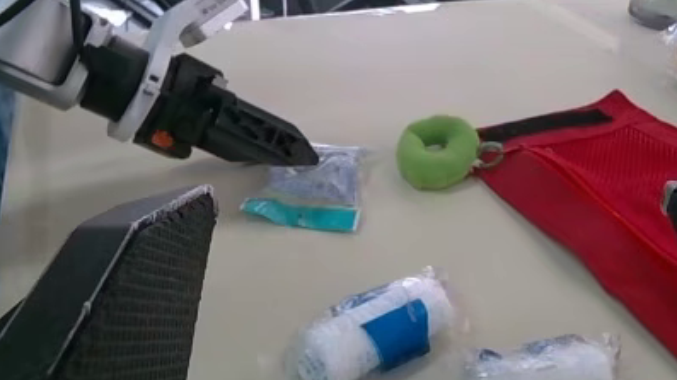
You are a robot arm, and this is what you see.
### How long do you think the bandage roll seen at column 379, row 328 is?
8.9 cm

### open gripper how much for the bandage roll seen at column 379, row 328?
3.8 cm

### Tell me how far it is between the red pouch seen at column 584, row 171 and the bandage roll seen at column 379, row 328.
21.8 cm

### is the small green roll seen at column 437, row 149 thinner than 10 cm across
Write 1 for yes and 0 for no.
1

